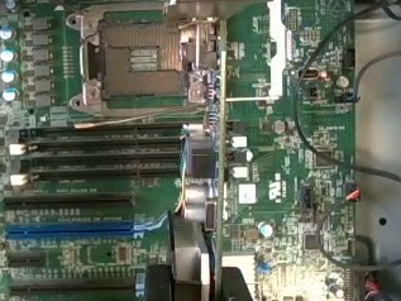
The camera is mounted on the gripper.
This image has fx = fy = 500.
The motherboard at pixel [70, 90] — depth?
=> 335 mm
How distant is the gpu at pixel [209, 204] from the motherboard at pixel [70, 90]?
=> 215 mm
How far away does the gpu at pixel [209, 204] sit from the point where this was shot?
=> 149 mm
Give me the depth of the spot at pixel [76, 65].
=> 333 mm
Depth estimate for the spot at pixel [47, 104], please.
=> 331 mm
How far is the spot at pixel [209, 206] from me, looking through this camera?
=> 149 mm
